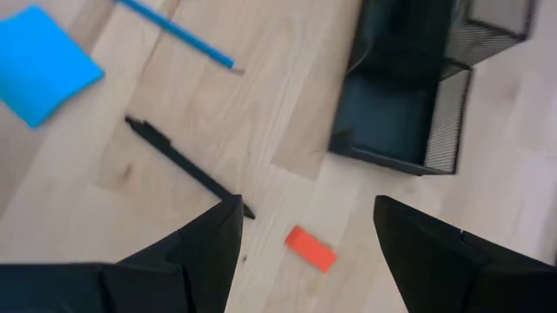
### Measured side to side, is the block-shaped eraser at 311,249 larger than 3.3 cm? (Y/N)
N

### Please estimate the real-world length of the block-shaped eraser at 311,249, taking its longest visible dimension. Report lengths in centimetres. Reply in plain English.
Maybe 5 cm.

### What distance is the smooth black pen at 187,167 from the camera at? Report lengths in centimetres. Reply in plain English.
Maybe 25 cm.

